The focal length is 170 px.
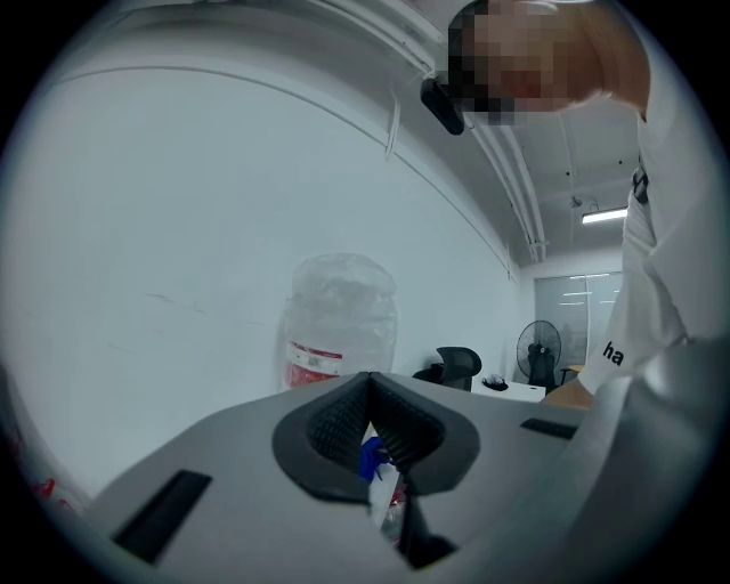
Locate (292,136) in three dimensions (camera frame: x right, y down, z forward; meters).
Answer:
(-0.280, -0.576, 0.486)

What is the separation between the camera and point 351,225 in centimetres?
61.7

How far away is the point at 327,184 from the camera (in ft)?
1.858

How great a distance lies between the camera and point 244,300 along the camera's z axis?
1.319 feet

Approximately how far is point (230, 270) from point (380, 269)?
0.391 meters

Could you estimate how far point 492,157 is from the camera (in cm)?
107.6

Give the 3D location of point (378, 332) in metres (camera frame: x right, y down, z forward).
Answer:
(0.021, 0.084, 0.330)

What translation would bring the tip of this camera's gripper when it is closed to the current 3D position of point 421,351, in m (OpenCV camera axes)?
(0.259, 0.255, 0.692)

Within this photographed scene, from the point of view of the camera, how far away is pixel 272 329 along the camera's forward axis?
438 mm

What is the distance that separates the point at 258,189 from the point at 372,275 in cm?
44.7

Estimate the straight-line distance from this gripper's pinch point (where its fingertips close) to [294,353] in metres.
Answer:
0.262

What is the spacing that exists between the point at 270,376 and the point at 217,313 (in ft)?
0.746

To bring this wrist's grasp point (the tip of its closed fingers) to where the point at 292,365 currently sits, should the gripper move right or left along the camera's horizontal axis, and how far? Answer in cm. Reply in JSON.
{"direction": "left", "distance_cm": 15.6}

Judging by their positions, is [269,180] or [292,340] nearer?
[292,340]

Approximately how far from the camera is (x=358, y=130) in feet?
2.187

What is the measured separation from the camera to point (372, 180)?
2.269 ft

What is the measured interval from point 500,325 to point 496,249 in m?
0.916

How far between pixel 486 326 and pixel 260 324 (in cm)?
171.2

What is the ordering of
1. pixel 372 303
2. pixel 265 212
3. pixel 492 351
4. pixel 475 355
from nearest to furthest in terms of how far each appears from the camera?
1. pixel 372 303
2. pixel 265 212
3. pixel 475 355
4. pixel 492 351

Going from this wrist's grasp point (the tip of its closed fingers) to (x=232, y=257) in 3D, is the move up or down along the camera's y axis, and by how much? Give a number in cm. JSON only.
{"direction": "up", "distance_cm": 14.1}

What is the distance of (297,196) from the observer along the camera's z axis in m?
0.501

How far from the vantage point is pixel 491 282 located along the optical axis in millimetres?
1520

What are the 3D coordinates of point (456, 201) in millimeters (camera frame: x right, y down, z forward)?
(709, -703, 1188)

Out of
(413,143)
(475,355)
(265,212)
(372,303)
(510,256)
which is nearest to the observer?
(372,303)

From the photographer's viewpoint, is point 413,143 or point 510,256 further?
point 510,256

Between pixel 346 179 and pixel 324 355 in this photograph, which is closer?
pixel 324 355

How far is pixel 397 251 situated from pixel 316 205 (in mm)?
388
